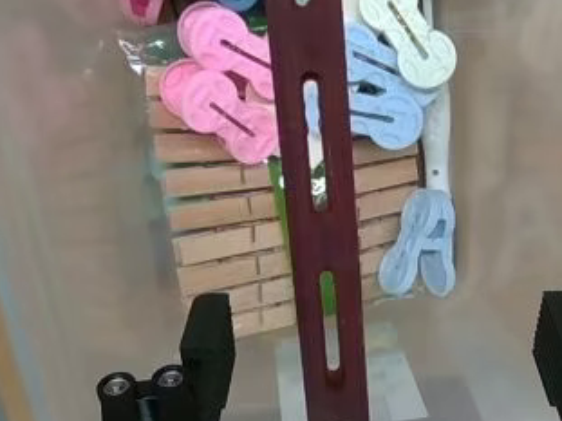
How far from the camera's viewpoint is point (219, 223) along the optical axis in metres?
0.325

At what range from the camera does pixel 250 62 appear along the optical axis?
29.6 centimetres

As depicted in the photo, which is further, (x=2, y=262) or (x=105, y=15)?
(x=105, y=15)

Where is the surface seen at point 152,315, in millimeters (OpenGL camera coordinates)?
(-67, -56, -379)

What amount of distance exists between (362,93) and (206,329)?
0.569 ft

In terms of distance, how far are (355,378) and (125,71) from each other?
0.200 meters

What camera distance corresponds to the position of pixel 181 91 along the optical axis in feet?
1.000

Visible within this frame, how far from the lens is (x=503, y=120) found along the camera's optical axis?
0.347 metres

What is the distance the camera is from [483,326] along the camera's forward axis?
1.248 feet

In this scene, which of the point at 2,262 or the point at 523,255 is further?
the point at 523,255

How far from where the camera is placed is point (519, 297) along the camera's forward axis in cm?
37.8

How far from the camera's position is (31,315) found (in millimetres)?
218

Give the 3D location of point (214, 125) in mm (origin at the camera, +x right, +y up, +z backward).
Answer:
(-27, 34, -294)

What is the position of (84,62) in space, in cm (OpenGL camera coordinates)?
(-8.9, 6.7, -33.3)

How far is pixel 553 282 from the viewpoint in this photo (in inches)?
14.81

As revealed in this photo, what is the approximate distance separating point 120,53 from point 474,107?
0.556 ft

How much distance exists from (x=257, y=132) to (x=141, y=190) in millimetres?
78

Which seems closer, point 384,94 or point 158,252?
point 384,94

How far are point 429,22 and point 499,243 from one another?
0.124 metres

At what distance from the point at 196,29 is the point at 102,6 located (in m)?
0.066

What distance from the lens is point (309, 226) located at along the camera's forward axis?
7.18 inches

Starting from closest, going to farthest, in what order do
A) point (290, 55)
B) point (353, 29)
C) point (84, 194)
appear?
point (290, 55) → point (353, 29) → point (84, 194)

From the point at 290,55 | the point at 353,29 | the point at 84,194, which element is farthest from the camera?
the point at 84,194
